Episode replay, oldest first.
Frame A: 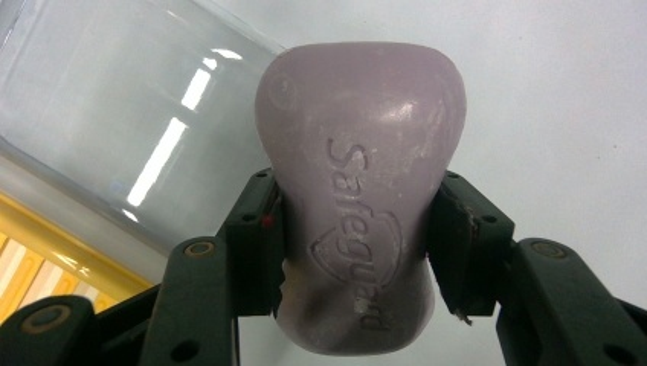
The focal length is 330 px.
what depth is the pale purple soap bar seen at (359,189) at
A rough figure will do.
7 centimetres
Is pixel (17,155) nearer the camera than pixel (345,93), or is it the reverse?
pixel (345,93)
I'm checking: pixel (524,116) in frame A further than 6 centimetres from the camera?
yes
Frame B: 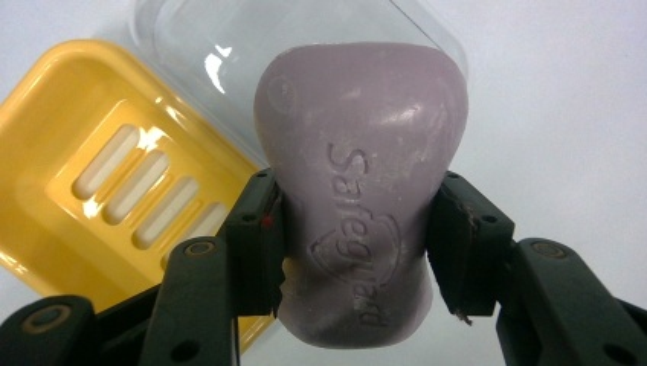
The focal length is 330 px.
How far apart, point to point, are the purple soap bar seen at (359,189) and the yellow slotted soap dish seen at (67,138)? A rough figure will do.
14 centimetres
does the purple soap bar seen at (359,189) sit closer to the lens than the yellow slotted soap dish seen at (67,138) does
yes
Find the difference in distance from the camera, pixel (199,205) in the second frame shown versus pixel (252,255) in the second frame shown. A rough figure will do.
8 centimetres
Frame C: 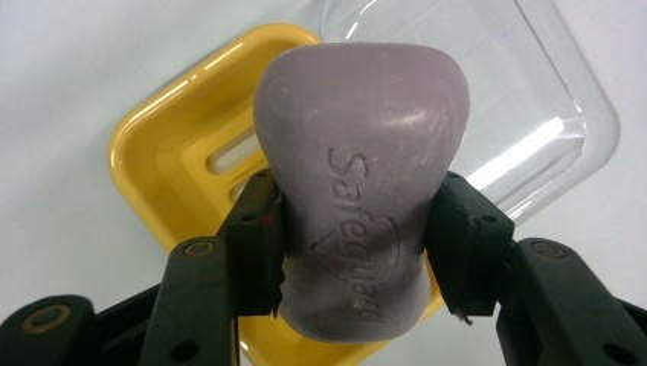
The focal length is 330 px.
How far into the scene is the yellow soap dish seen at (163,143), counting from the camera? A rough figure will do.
14 centimetres
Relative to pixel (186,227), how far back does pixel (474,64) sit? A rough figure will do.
3 centimetres
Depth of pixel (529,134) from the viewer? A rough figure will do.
16 centimetres
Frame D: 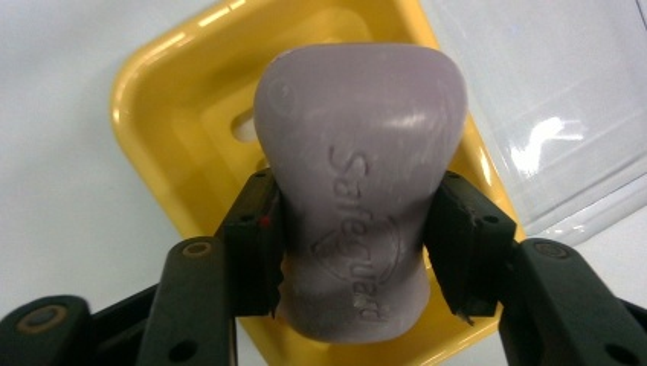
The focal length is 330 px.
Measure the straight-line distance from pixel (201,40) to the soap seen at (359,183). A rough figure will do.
6 centimetres
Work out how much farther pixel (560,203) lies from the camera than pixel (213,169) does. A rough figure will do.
3 centimetres
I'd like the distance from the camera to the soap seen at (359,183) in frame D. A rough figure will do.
7 centimetres
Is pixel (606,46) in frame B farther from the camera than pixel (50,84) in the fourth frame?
yes
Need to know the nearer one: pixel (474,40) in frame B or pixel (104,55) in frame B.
pixel (104,55) in frame B
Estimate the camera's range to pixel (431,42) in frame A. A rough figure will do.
14 centimetres
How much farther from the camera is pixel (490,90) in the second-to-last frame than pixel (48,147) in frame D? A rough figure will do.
4 centimetres
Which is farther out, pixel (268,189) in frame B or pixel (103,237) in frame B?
pixel (103,237) in frame B
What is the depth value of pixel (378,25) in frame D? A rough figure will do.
10 centimetres
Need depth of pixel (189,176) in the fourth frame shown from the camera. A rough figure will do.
10 centimetres
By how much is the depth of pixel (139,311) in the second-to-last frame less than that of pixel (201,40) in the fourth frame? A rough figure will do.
2 centimetres
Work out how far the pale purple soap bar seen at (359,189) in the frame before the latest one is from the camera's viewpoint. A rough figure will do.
7 centimetres
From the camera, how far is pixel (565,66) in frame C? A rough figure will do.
16 centimetres
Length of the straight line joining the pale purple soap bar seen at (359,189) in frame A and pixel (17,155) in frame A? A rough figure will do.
16 centimetres
